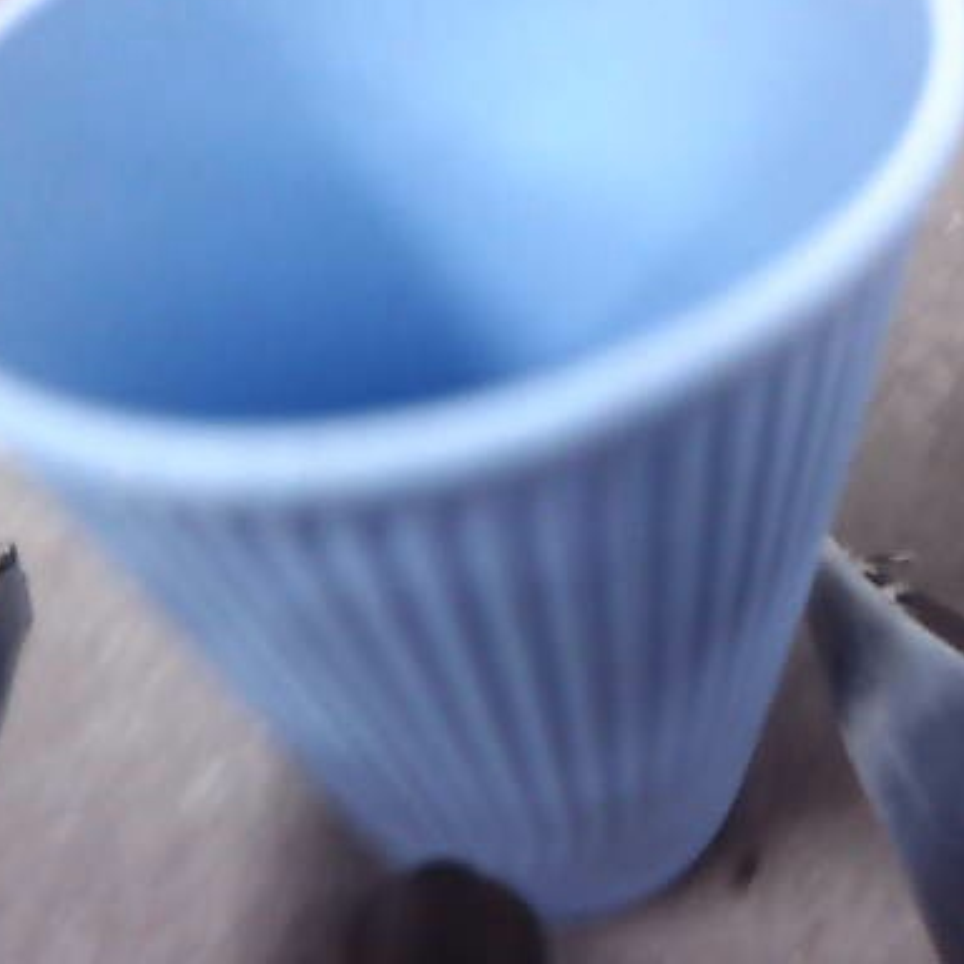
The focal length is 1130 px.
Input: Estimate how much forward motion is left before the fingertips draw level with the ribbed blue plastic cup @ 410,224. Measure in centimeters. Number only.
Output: 1.5
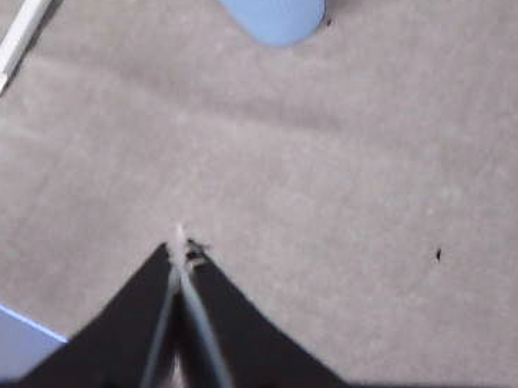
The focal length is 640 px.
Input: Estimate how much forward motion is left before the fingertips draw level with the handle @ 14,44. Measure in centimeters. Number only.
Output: 37.5
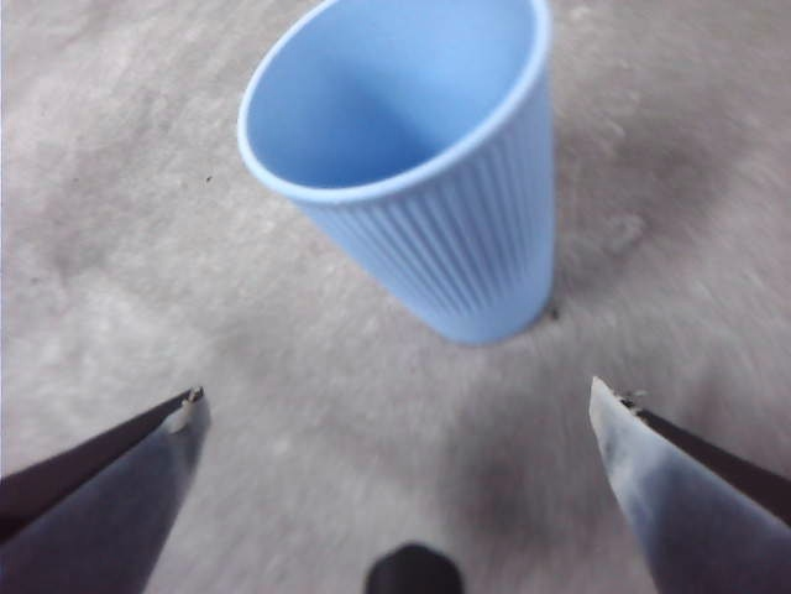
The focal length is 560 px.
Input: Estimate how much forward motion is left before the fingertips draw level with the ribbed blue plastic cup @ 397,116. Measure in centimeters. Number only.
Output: 7.9
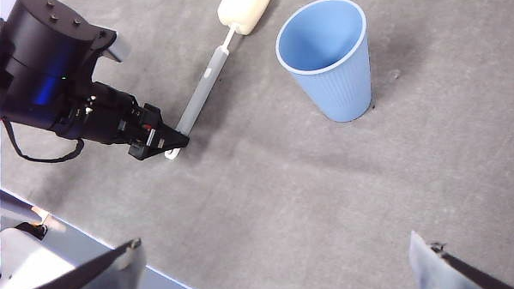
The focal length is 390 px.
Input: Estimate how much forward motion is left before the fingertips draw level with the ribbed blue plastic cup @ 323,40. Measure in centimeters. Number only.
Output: 29.7
